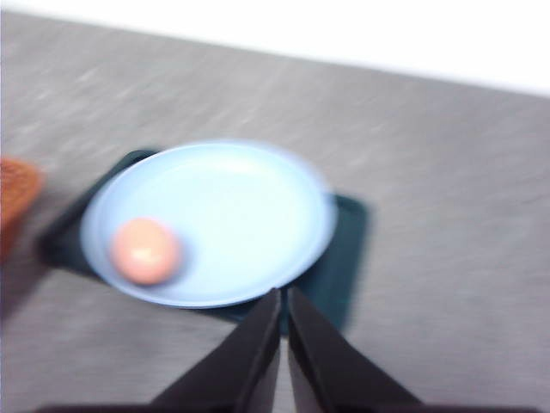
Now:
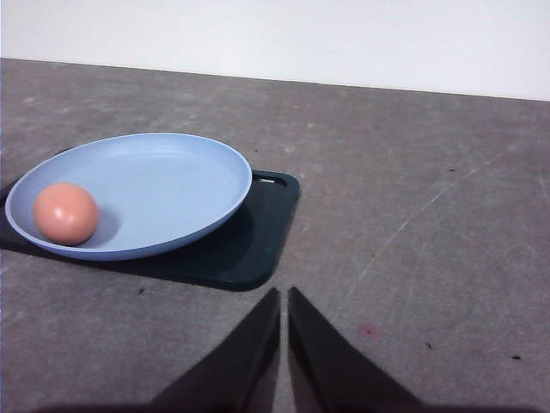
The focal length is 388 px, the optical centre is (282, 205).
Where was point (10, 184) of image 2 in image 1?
[80, 198]
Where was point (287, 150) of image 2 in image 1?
[354, 162]
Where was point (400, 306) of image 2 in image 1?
[478, 377]
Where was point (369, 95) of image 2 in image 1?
[436, 89]
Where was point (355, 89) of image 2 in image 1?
[421, 79]
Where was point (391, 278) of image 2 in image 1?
[469, 341]
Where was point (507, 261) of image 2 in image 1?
out of view
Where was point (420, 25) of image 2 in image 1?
[504, 17]
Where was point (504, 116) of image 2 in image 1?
out of view
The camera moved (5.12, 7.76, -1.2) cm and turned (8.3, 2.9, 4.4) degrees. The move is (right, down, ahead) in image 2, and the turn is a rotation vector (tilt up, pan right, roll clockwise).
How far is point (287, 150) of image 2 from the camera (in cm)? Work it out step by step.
Same point in image 1: (354, 162)
Lens distortion: small
Corrected for the turn = (354, 162) rotated by (-8.3, -2.9, -4.4) degrees = (332, 214)
Disparity in y = 214 - 150 = 64 px
Pixels from centre = 214 - 205 = 9 px
Depth = (focal length * move down - pixels from centre * move ahead) / disparity = (388 * 7.76 - 9 * (-1.2)) / 64 = (3010.88 - (-10.8)) / 64 = 3021.68 / 64 = 47.2 cm
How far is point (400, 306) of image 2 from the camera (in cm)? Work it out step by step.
Same point in image 1: (478, 377)
Lens distortion: small
Corrected for the turn = (478, 377) rotated by (-8.3, -2.9, -4.4) degrees = (483, 427)
Disparity in y = 427 - 306 = 121 px
Pixels from centre = 427 - 205 = 222 px
Depth = (focal length * move down - pixels from centre * move ahead) / disparity = (388 * 7.76 - 222 * (-1.2)) / 121 = (3010.88 - (-266.4)) / 121 = 3277.28 / 121 = 27.1 cm
